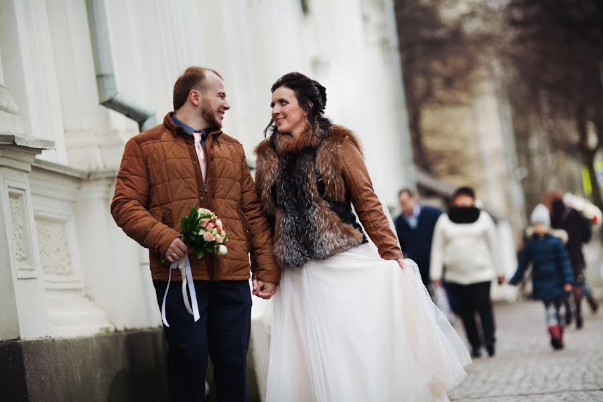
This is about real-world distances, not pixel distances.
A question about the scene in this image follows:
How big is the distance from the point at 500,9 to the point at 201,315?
92.0 feet

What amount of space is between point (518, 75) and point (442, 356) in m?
32.2

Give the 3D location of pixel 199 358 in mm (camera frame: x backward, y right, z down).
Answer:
(-5527, -516, 802)

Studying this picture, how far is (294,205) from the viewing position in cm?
603

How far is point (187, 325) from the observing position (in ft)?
18.0

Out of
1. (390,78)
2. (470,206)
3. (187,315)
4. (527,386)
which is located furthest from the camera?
(390,78)

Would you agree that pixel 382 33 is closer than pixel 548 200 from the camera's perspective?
No

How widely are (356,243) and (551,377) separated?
12.9ft

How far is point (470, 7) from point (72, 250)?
28857 mm

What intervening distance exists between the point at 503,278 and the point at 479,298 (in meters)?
0.35

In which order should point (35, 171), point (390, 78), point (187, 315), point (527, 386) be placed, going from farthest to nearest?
point (390, 78)
point (527, 386)
point (35, 171)
point (187, 315)

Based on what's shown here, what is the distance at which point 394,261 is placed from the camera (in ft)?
19.7

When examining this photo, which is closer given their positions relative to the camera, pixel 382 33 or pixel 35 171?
pixel 35 171

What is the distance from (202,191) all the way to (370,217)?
101 centimetres

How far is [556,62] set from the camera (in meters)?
31.1

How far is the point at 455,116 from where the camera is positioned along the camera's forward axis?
132 ft

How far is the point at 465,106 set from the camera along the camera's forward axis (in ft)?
130

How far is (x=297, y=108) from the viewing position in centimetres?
612

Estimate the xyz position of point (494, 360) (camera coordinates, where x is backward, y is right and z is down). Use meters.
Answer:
(-11.62, 2.07, 1.71)

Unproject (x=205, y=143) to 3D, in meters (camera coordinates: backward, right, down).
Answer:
(-5.74, -0.51, -0.30)

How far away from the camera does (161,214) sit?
18.2 feet

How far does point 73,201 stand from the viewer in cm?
750

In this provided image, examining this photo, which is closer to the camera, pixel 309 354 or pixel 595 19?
pixel 309 354
